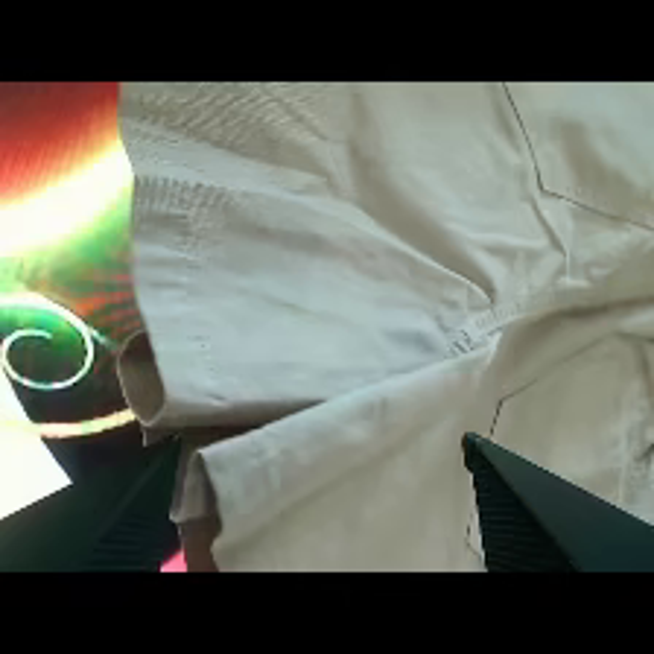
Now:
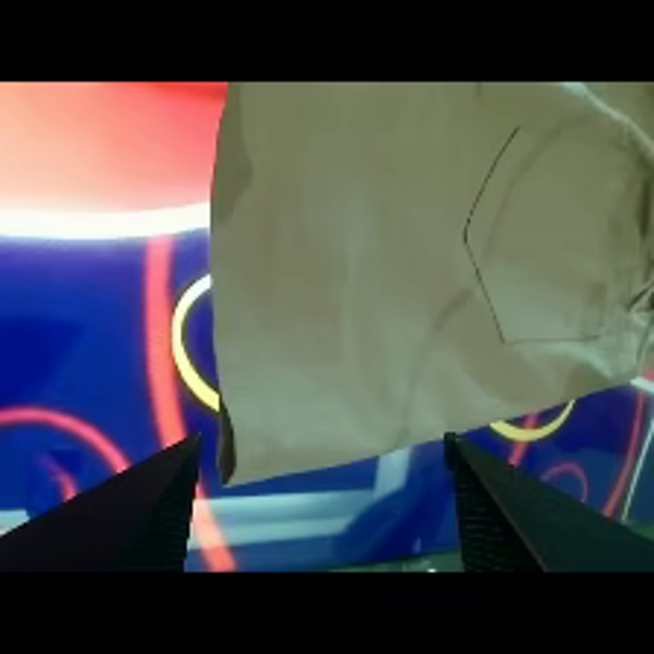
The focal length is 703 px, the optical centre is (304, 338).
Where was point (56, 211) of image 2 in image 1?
out of view
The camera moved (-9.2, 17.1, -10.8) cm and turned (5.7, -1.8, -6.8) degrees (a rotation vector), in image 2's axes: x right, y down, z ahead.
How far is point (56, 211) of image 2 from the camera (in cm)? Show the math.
In image 1: out of view, so can't triangulate
Depth by eye ≈ 23.9 cm
